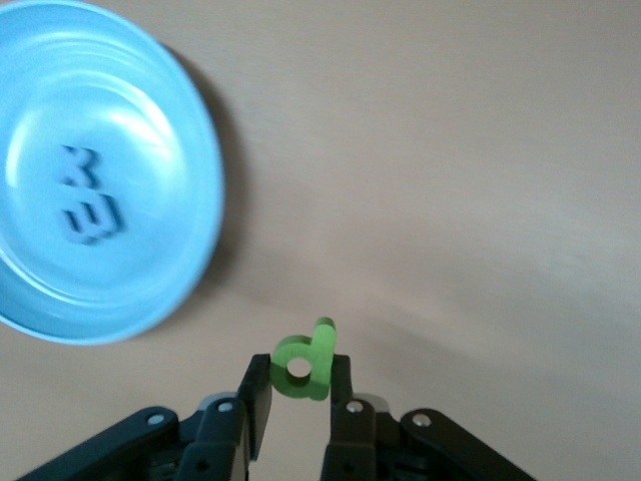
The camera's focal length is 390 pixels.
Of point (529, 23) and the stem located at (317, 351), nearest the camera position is the stem located at (317, 351).
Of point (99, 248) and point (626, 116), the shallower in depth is point (626, 116).
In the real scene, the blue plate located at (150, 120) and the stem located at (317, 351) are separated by 6.9 inches, point to point.
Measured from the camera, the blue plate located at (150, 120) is 9.2 inches away.
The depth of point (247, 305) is 9.9 inches.
